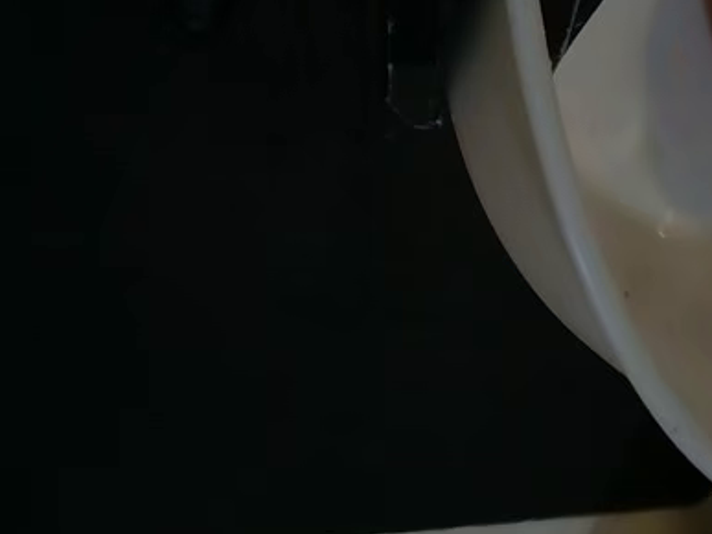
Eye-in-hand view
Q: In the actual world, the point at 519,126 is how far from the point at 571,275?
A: ~15 millimetres
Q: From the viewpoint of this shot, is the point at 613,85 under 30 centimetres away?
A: yes
